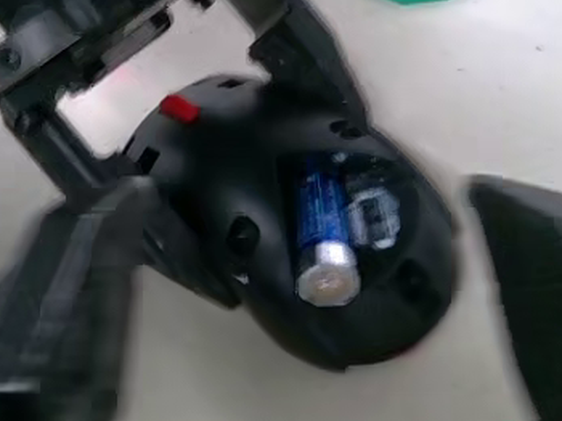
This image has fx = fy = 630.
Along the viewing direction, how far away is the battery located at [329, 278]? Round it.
0.14 m
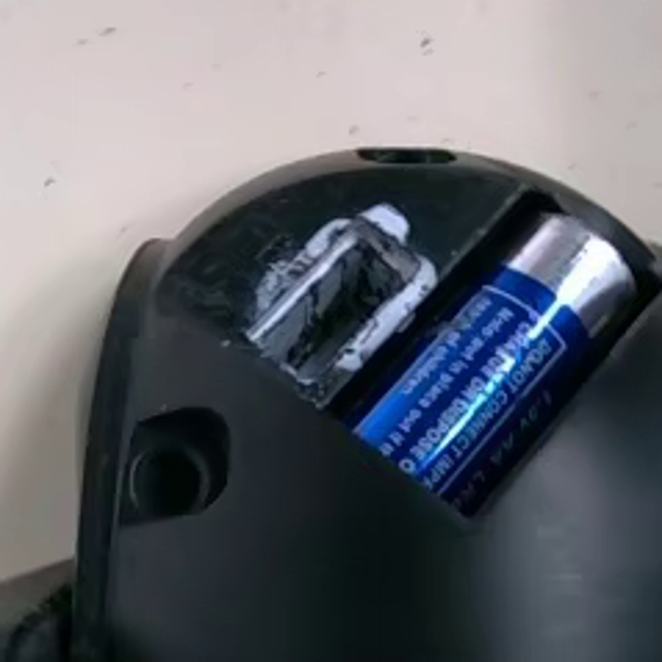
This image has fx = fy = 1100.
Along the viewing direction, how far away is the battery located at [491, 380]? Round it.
0.09 m
